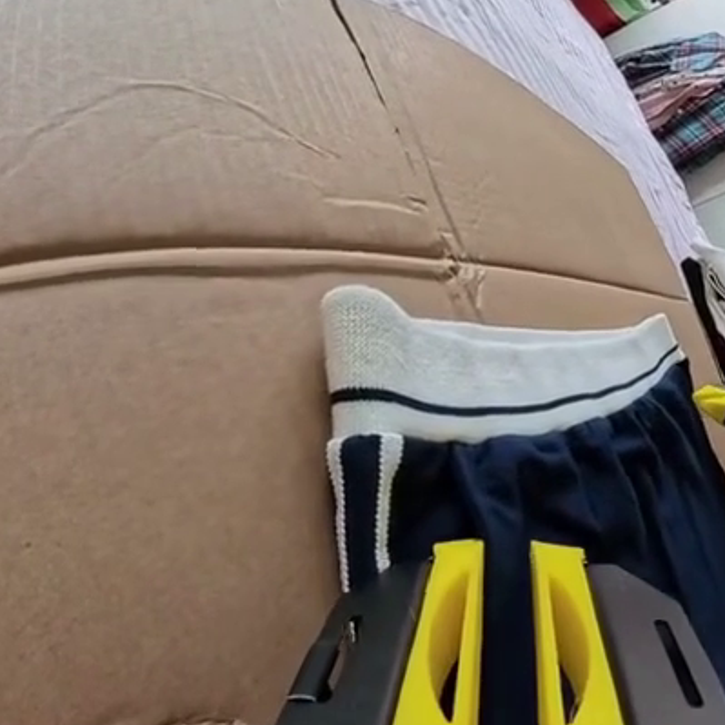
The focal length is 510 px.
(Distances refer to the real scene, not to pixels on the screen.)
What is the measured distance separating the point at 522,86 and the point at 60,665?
27.23 inches

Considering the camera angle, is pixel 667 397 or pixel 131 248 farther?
pixel 667 397

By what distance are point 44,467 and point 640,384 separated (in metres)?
0.430

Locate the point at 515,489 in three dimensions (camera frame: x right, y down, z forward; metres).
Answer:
(0.069, 0.056, 0.222)

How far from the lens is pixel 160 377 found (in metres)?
0.170

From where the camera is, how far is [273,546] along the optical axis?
165 millimetres

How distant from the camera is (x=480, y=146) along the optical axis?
0.419 metres

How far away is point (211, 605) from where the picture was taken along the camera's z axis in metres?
0.143

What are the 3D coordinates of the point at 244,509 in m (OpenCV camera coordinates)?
(-0.040, 0.046, 0.166)

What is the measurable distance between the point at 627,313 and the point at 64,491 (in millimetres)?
534

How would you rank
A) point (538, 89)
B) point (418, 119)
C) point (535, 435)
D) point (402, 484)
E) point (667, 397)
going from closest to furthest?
point (402, 484)
point (535, 435)
point (418, 119)
point (667, 397)
point (538, 89)

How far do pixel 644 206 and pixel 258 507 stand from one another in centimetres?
91.5

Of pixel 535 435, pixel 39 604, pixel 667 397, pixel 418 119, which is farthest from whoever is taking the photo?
pixel 667 397

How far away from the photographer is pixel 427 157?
13.78 inches

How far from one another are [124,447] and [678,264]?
3.648ft

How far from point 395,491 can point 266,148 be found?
0.580 feet

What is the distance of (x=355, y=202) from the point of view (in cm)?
27.6

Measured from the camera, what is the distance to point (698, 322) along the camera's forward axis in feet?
2.603

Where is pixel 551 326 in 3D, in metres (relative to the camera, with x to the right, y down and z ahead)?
(0.137, -0.032, 0.371)

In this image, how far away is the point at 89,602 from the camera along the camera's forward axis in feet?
0.407

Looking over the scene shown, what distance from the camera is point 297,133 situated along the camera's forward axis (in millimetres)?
270

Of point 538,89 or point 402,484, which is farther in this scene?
point 538,89

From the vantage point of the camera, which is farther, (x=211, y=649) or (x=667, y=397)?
(x=667, y=397)
